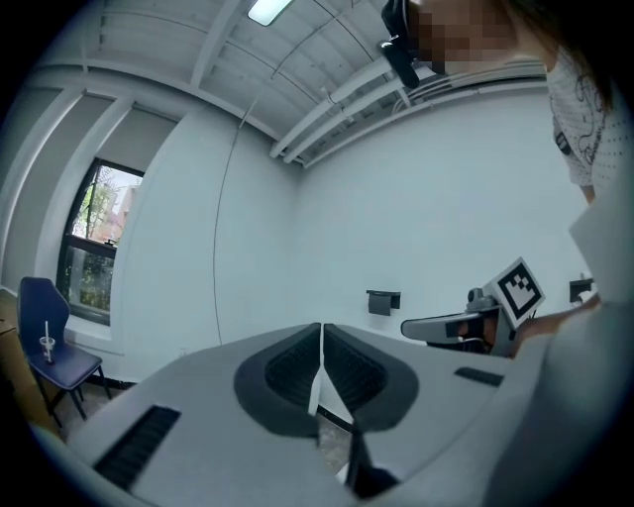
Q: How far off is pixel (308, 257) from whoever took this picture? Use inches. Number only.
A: 56.4
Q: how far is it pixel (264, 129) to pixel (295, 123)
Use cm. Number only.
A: 39.6
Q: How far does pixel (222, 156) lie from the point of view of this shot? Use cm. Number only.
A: 120.4
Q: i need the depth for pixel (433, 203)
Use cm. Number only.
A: 75.6
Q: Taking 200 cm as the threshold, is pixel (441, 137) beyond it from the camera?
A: nope
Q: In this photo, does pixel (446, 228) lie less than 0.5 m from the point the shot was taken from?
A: nope
